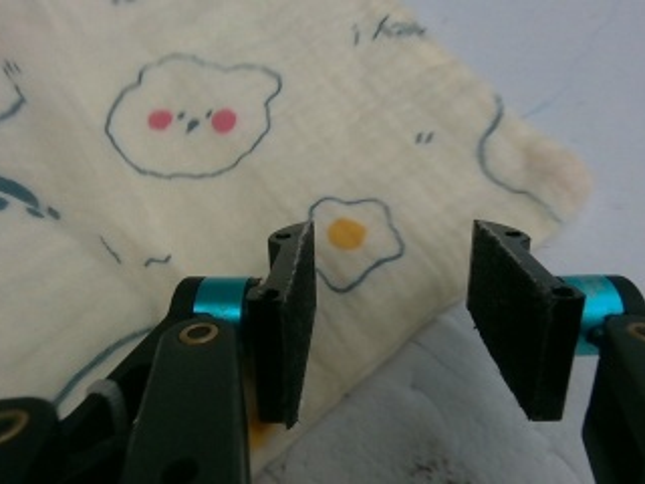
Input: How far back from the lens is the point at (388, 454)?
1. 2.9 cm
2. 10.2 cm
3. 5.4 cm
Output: 2
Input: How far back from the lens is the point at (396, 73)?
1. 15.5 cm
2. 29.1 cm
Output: 1
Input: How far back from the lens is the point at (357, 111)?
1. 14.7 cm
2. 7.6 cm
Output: 1
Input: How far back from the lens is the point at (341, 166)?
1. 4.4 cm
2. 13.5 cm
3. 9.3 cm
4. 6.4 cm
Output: 2
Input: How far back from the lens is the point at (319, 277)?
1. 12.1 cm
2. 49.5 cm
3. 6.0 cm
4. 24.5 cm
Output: 1
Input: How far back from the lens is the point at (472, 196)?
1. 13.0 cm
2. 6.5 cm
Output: 1
